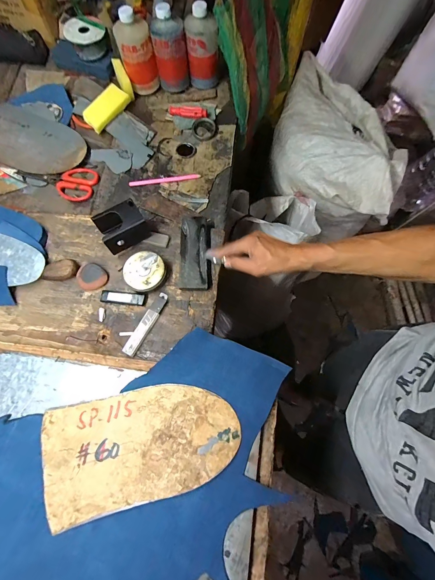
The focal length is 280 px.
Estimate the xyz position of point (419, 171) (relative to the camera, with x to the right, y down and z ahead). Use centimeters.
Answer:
(84.9, -49.7, 117.8)

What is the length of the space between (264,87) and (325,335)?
3.482 ft

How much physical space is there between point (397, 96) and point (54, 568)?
182.1cm

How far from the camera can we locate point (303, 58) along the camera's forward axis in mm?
843

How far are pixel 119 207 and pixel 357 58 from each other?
5.099 ft

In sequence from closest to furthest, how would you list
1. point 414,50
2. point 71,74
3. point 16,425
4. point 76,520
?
point 76,520, point 16,425, point 71,74, point 414,50

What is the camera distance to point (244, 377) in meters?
0.429

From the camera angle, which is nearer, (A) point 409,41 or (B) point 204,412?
(B) point 204,412

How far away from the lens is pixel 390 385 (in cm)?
42.1

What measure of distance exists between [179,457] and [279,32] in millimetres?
945

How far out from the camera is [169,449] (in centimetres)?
39.2

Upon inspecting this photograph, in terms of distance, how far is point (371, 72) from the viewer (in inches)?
54.77

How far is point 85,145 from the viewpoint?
630 millimetres

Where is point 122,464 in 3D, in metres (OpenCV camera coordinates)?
(-0.133, 0.244, 0.393)

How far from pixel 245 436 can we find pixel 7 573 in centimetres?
34.6

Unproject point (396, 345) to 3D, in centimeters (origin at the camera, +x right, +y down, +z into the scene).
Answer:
(29.7, 9.1, 46.5)

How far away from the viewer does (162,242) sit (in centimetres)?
53.9

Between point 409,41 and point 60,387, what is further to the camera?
point 409,41

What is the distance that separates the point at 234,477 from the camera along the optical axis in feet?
1.236

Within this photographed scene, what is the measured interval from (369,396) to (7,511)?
0.562 metres

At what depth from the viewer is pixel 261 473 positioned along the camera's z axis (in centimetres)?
38.4

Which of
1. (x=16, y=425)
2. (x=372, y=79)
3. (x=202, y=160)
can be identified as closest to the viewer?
(x=16, y=425)

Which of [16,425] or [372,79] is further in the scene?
[372,79]
